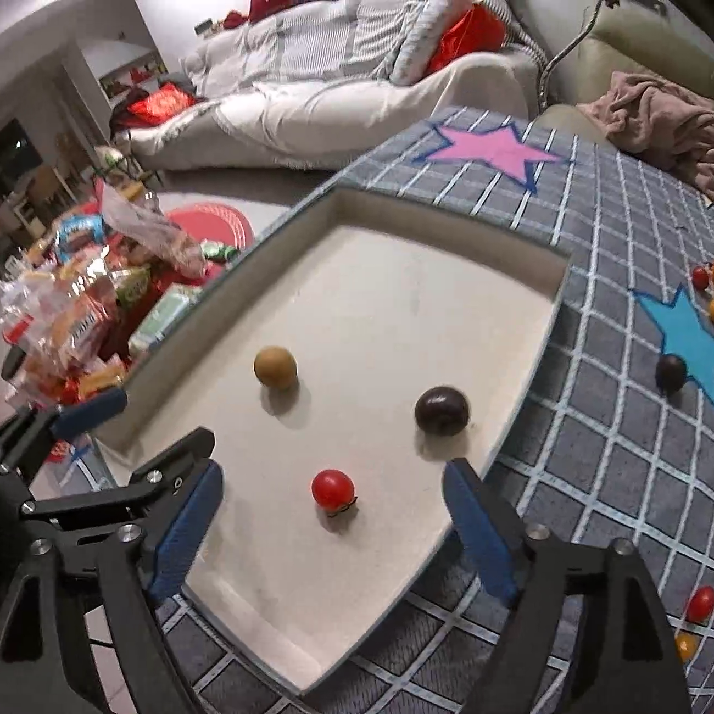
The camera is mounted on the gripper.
### To drag the tan round fruit at x=274, y=363 away from the dark fruit at x=442, y=412, should I pull it rightward in the picture? Format: JSON
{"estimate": "no"}

### As a shutter curtain closes across the frame starting from the left, which is hidden last, the red tomato at x=332, y=486 or the dark fruit at x=442, y=412? Format: JSON
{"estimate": "the dark fruit"}

